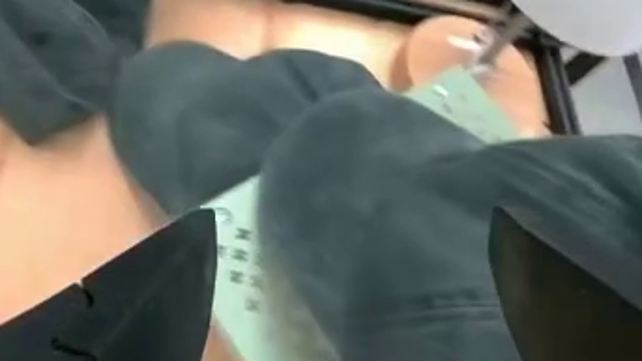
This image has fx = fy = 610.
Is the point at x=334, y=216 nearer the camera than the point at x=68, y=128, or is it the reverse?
The point at x=334, y=216.

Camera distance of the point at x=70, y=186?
44.0 centimeters.

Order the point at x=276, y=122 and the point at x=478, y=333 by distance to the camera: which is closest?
The point at x=478, y=333.

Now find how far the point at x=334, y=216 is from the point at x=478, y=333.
8.5 centimeters.

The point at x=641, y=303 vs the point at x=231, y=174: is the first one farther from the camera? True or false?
False.

